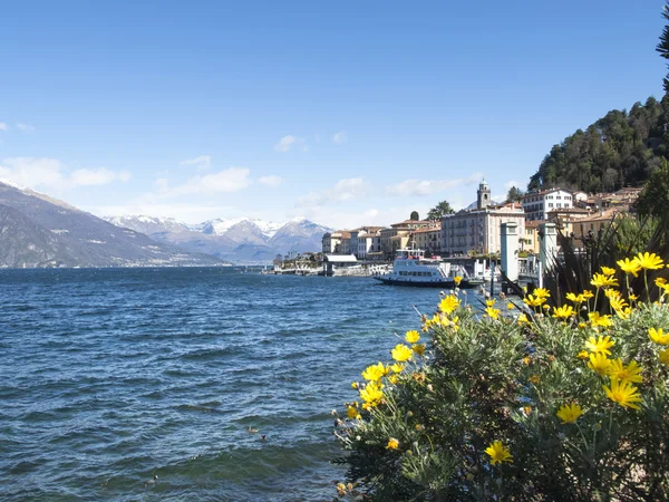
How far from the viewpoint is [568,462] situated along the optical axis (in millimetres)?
3014

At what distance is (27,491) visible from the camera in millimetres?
9172

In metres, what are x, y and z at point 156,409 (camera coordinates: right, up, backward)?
(-4.27, -3.81, -14.03)

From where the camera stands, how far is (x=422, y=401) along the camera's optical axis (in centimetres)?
384

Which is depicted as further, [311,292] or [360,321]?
[311,292]

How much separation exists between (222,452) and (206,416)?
8.88 feet

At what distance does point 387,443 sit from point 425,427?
33 centimetres

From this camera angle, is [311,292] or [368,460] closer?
[368,460]

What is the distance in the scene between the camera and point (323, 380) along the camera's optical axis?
1667cm

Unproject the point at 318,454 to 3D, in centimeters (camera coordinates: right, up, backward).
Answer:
(-29, -368, -1058)

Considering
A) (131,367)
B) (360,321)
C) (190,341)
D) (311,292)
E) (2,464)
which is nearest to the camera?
(2,464)

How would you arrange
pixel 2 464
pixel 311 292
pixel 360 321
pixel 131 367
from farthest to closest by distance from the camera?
pixel 311 292 → pixel 360 321 → pixel 131 367 → pixel 2 464

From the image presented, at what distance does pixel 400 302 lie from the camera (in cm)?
4988

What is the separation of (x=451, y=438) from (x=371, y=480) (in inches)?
25.8

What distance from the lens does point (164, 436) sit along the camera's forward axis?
1174 centimetres

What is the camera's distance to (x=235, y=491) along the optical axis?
9031 mm

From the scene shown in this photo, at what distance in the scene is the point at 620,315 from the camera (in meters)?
3.66

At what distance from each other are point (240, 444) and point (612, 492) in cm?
907

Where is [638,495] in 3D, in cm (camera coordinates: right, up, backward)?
(159, -128, -306)

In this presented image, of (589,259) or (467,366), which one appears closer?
(467,366)

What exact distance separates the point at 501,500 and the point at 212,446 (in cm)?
869

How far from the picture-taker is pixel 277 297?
2420 inches

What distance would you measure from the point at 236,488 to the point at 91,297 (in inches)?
2441
